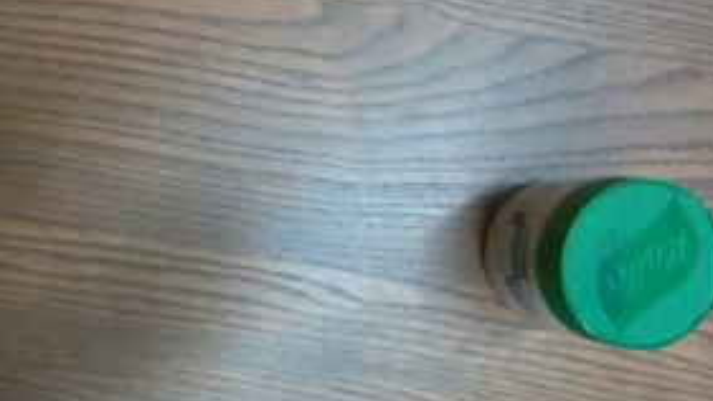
**Question:** In three-dimensional space, how far apart are the surface at (402, 214) and the surface at (592, 128)?
A: 47mm
B: 213mm
C: 100mm
**Answer:** C

**Question:** Is distance camera to the surface at (620, 252) smaller than 200mm?
A: No
B: Yes
**Answer:** A

**Question:** Now find how far the surface at (77, 394) is from the surface at (620, 252).
A: 92mm
B: 149mm
C: 241mm
**Answer:** C

**Question:** How far is the surface at (691, 123) to the surface at (534, 3)?
A: 96mm
B: 51mm
**Answer:** A

**Question:** How far back from the lens is the surface at (691, 123)?
A: 206mm
B: 422mm
C: 1758mm
D: 861mm
**Answer:** B

**Question:** Estimate the camera's range to the surface at (402, 214).
A: 394mm
B: 836mm
C: 3754mm
D: 1772mm
**Answer:** A

**Question:** how far away is the surface at (534, 3) from the camera in this shot
A: 406mm
B: 695mm
C: 237mm
**Answer:** A

